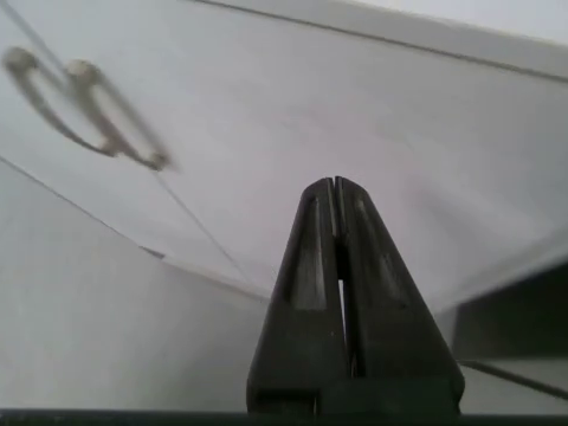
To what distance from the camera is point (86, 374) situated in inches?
37.22

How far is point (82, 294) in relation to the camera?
100.6cm

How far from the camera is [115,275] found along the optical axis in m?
1.012

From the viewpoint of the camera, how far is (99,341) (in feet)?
3.155

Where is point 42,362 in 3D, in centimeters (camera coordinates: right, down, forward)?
(-58.6, 36.4, 96.9)

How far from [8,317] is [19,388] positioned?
0.177 m

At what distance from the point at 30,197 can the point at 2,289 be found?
26.1 centimetres

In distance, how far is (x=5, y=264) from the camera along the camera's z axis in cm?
106.4

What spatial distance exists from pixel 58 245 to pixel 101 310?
0.229 metres

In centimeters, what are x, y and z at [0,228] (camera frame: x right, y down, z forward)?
(-78.0, 4.4, 110.5)

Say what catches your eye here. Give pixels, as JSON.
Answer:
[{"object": "handles", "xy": [84, 107]}]

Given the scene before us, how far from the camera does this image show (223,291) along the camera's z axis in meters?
0.948

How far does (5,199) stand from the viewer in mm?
1139

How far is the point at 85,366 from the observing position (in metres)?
0.951

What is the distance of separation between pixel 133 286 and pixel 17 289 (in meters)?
0.313
